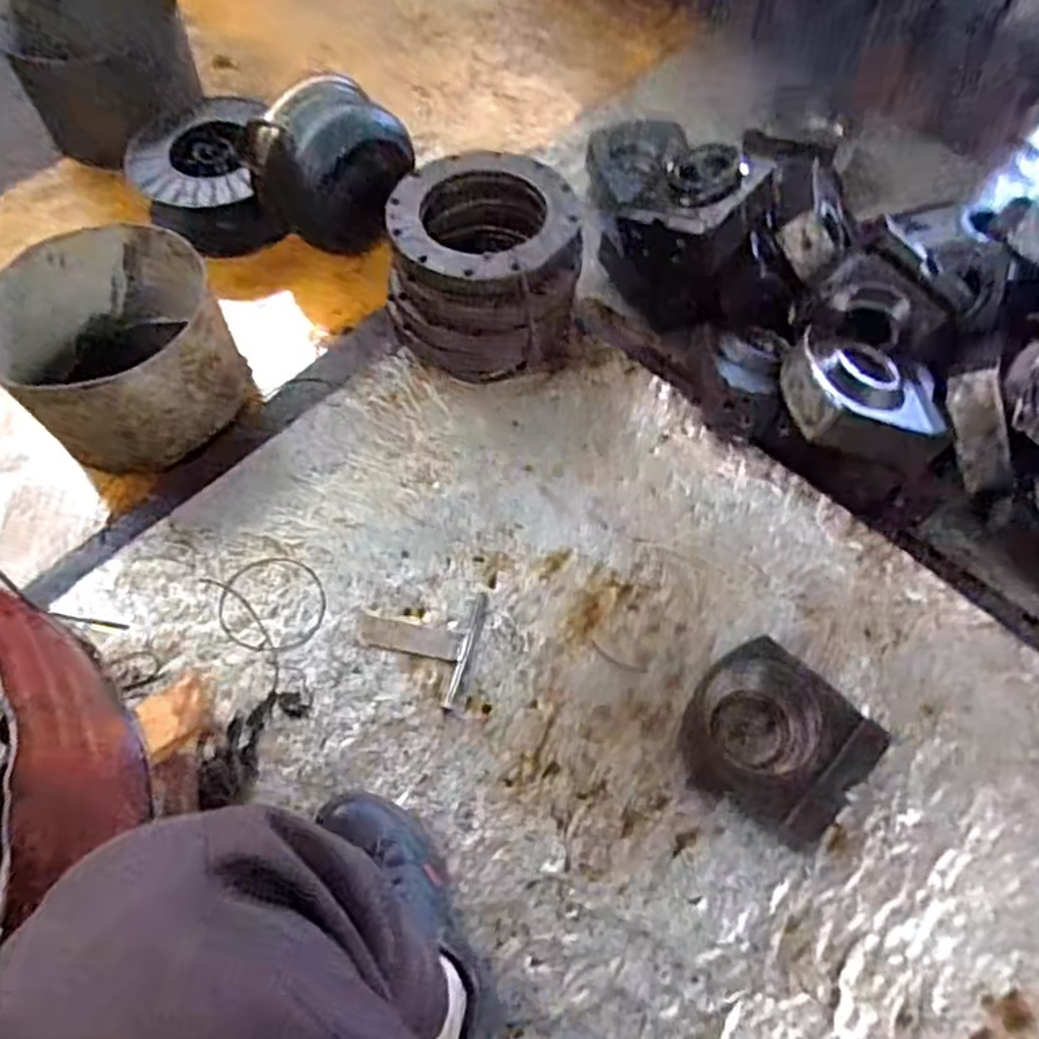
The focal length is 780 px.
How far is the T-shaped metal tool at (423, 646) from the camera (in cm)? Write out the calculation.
Edge pixels: (357, 623), (485, 623)
True span across the view ≈ 15.1 cm
Apparent span = 485 − 357 = 128 px
Depth = focal length × true span ÷ apparent span = 780 × 15.1 ÷ 128 = 92.0 cm
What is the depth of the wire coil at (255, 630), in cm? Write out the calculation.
Edge pixels: (198, 578), (281, 668)
True span across the view ≈ 14.5 cm
Apparent span = √((281 − 198)² + (668 − 578)²) = 122 px
Depth = focal length × true span ÷ apparent span = 780 × 14.5 ÷ 122 = 92.7 cm
